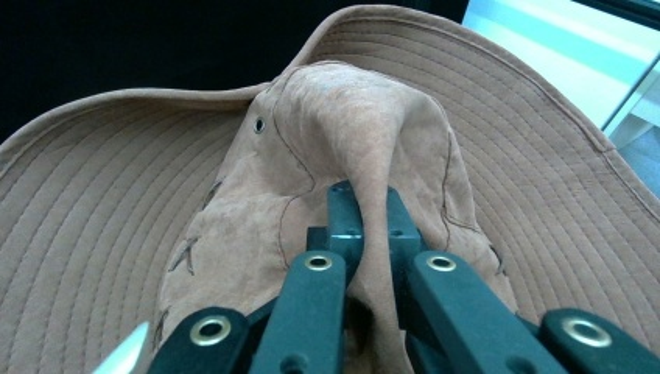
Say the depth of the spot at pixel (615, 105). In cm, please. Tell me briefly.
The z-distance from the camera to the spot at pixel (615, 105) is 117.8 centimetres.
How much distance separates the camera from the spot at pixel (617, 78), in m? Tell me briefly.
The camera sees the spot at pixel (617, 78) at a depth of 1.130 metres.
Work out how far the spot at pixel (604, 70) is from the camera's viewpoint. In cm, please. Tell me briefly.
The estimated depth of the spot at pixel (604, 70) from the camera is 113.5 centimetres.
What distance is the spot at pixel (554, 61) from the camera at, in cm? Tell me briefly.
The spot at pixel (554, 61) sits 120.0 centimetres from the camera.
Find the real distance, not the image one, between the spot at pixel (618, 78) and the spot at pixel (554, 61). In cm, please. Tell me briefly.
Going straight from the spot at pixel (618, 78) to the spot at pixel (554, 61) covers 19.9 centimetres.
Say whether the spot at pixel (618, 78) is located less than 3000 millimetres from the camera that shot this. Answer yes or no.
Yes.
